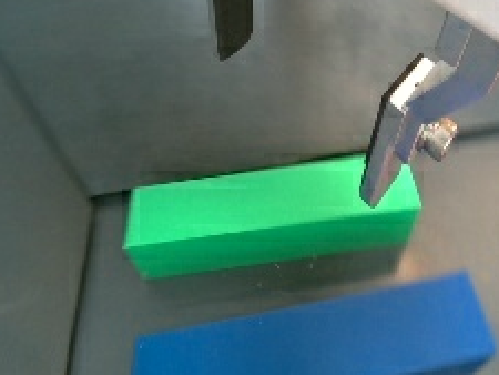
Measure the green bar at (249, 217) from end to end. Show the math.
Real size ~ 19.8 cm
Edge pixels: (127, 234), (417, 195)
Apparent size = sqrt((417 - 127)**2 + (234 - 195)**2) = 293 px
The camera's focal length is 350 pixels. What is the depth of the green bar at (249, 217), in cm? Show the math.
Distance = focal length * real size / apparent size = 350 * 19.8 / 293 = 23.7 cm
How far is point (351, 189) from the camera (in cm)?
24.1
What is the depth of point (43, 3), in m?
0.269
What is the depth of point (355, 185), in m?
0.242
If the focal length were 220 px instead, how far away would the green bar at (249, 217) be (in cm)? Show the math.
Distance = focal length * real size / apparent size = 220 * 19.8 / 293 = 14.9 cm
